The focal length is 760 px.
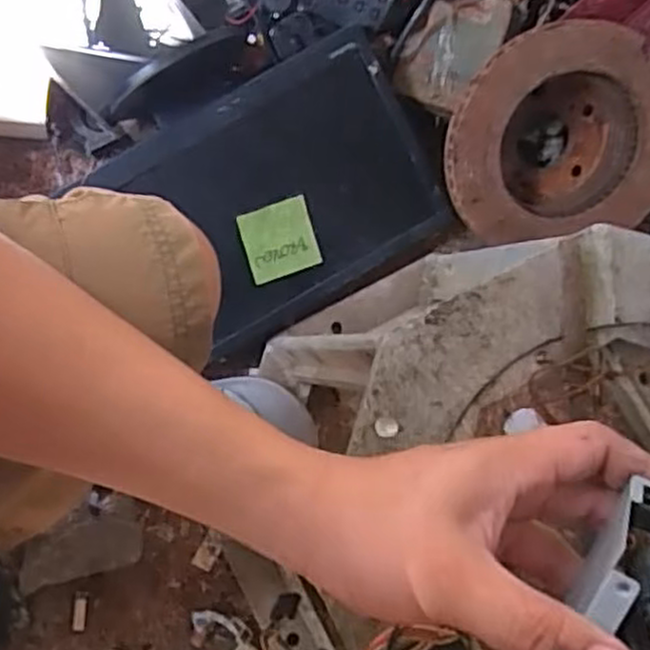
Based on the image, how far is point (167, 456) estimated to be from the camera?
28.3 centimetres

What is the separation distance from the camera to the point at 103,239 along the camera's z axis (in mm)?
350

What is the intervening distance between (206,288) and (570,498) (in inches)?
6.95

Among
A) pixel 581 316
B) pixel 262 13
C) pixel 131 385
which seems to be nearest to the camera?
pixel 131 385

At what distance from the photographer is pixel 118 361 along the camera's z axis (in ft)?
0.943

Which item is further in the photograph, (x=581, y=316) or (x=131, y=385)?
(x=581, y=316)

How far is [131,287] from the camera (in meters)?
0.347

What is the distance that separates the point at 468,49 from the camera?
2.817 ft

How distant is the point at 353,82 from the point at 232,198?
0.178m

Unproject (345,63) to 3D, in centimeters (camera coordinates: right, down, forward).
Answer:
(1.8, -27.6, 80.0)

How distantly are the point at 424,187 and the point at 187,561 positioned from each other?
475 mm

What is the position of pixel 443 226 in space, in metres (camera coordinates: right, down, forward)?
(0.124, -0.110, 0.868)

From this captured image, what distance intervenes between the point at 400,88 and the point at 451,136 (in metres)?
0.085

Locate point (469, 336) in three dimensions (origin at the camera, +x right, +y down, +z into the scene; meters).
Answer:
(0.090, 0.006, 0.521)

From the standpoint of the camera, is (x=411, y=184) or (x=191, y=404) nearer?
(x=191, y=404)

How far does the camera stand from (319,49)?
30.99 inches

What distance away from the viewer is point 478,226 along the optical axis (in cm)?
87.0

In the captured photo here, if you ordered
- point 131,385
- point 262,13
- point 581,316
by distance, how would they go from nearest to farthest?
point 131,385, point 581,316, point 262,13

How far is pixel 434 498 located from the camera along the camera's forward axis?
277mm

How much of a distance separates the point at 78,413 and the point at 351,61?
619mm

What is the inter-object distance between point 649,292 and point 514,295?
89 mm

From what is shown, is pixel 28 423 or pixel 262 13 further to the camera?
pixel 262 13

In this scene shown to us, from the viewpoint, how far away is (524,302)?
527 millimetres
